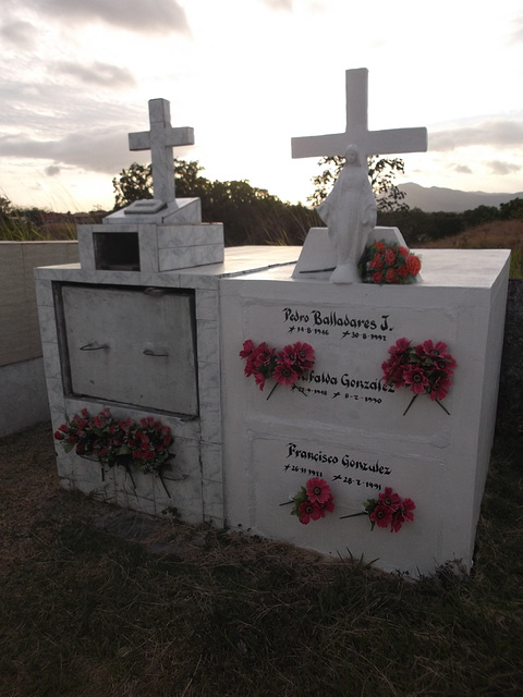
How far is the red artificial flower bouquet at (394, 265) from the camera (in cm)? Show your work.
Endpoints: (359, 264), (421, 264)
Actual size ≈ 35.4 cm
Apparent size = 421 − 359 = 62 px
Focal length ≈ 570 px
Depth = focal length × actual size ÷ apparent size = 570 × 35.4 ÷ 62 = 325.5 cm
